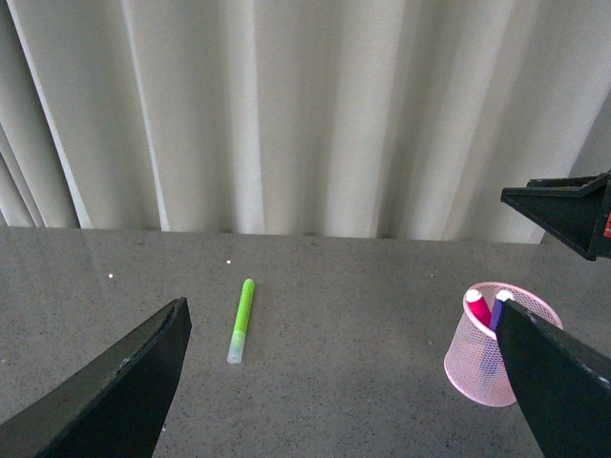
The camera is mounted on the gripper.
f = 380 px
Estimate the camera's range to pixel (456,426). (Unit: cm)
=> 37 centimetres.
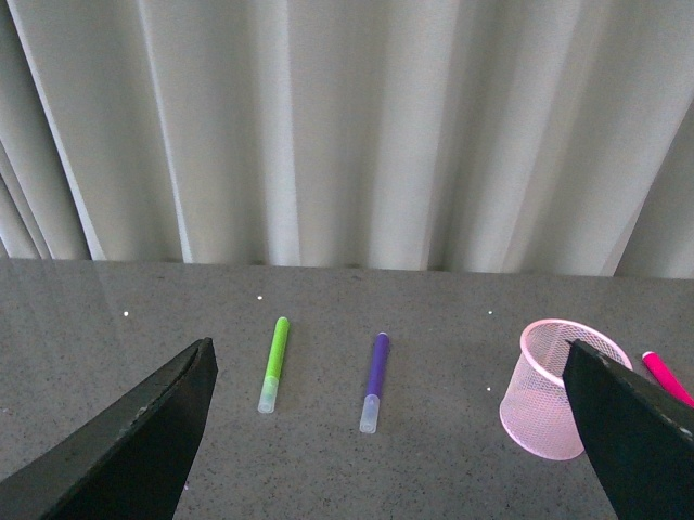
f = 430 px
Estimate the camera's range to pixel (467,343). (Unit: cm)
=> 53 centimetres.
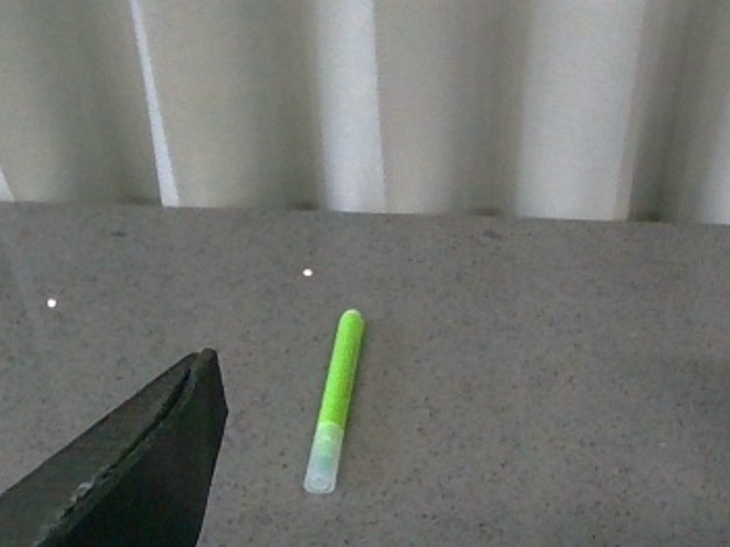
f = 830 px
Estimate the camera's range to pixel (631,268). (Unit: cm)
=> 59 centimetres.
